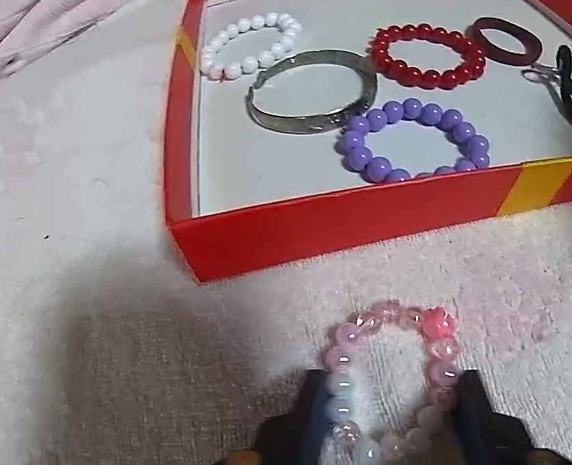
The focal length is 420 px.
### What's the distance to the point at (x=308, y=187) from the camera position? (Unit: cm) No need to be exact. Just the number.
16

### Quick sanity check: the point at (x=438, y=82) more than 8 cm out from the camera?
yes

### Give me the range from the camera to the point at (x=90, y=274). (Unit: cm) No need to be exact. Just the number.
16

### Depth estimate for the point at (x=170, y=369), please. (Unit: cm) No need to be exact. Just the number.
13

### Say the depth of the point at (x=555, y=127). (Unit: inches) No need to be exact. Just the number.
7

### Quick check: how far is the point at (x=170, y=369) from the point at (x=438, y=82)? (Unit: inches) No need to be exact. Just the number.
7

